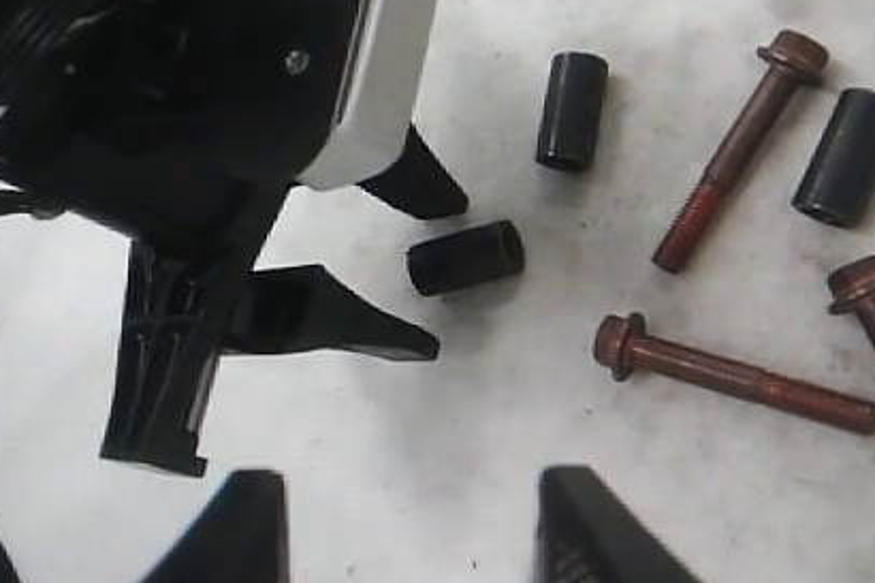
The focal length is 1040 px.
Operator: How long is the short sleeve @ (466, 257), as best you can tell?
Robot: Approximately 3.7 cm
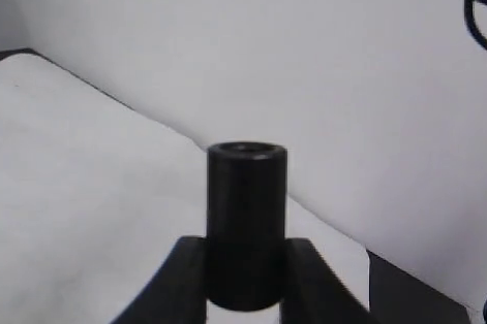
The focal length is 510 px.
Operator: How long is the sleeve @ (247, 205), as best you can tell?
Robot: Approximately 3.6 cm
